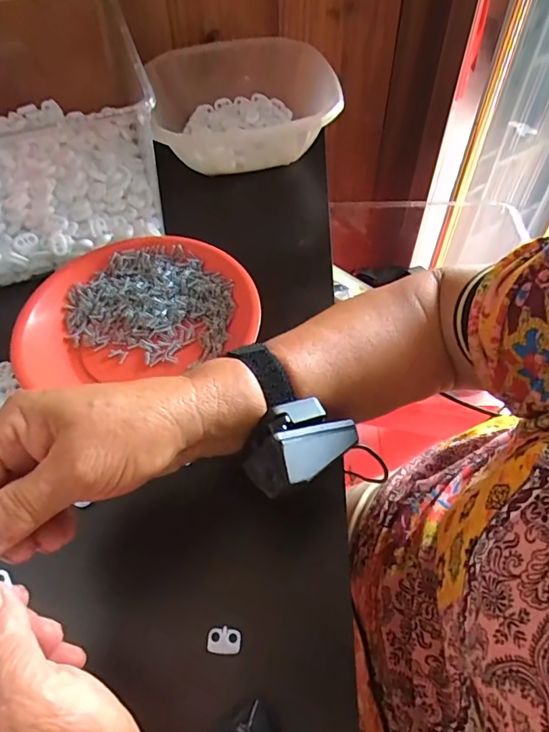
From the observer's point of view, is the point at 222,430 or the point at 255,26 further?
the point at 255,26

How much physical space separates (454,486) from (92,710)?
0.939 feet

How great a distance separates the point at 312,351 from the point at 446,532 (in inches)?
5.67

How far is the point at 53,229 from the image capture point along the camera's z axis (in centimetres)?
43.8

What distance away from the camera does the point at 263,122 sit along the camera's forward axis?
1.831 feet

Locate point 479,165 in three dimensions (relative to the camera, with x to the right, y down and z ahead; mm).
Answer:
(337, -330, 778)

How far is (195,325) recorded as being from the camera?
15.91 inches

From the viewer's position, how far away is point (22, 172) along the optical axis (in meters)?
0.47

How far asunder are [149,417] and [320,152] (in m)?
0.42

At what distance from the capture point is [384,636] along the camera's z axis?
323 mm

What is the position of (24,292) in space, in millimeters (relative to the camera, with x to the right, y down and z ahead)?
(-235, -69, 445)

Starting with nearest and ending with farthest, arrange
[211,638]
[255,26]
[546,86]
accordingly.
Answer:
[211,638] → [255,26] → [546,86]

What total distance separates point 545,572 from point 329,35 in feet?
2.18

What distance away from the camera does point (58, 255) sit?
1.426ft

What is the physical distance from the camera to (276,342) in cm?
29.0

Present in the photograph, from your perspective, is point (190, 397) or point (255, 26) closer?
point (190, 397)

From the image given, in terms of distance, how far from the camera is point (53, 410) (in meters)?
0.22

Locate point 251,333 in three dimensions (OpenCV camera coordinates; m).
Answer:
(-0.019, -0.026, 0.380)

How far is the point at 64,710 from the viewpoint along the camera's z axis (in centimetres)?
16.6

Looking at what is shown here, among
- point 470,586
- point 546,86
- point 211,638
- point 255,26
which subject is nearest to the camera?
point 470,586

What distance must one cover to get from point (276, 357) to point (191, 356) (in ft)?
0.43

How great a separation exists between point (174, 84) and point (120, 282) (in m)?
0.29

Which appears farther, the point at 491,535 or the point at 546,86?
the point at 546,86
